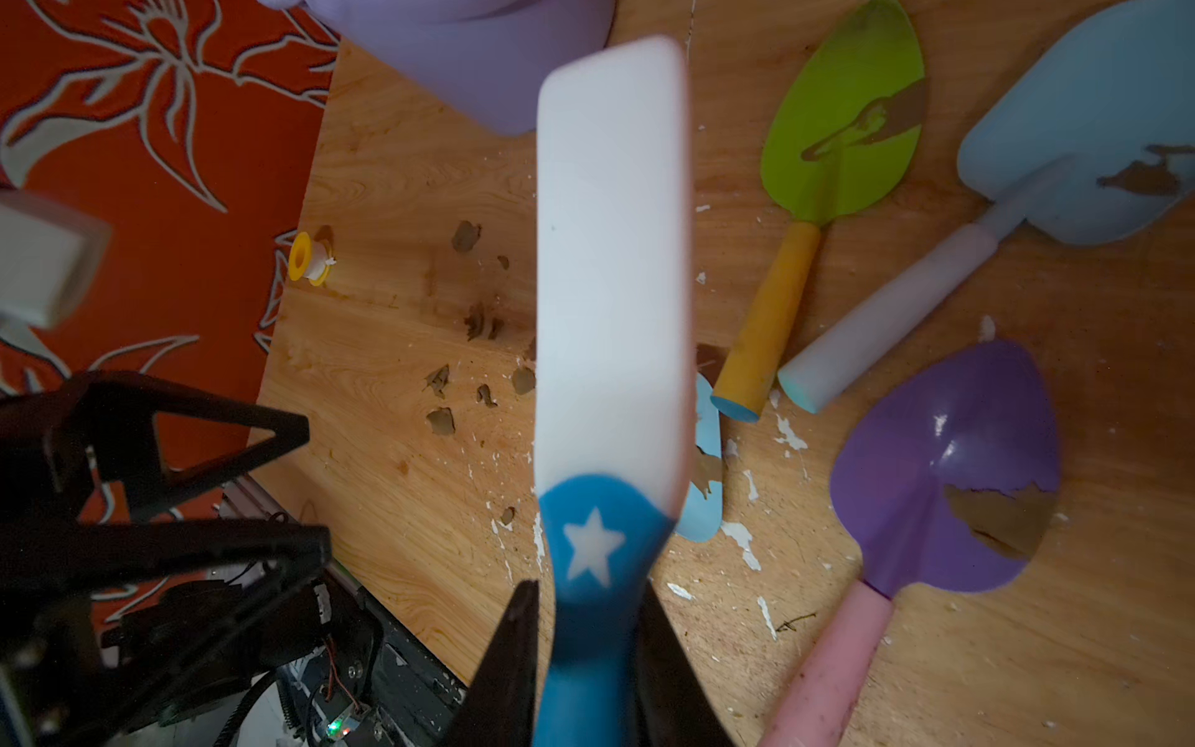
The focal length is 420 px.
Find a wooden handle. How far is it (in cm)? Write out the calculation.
Position in the image: (749, 371)
Endpoints: (730, 417), (809, 223)
Apparent span = √((809 − 730)² + (417 − 223)²) = 209 px
Actual span ≈ 10.6 cm
Distance = focal length × actual span ÷ apparent span = 420 × 10.6 ÷ 209 = 21.3 cm
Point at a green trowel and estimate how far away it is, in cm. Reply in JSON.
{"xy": [848, 120], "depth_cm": 22.7}
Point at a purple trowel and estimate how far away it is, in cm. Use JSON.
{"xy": [943, 480], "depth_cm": 18.8}
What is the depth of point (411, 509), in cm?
38.1
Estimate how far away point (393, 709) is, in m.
0.361
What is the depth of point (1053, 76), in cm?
17.9
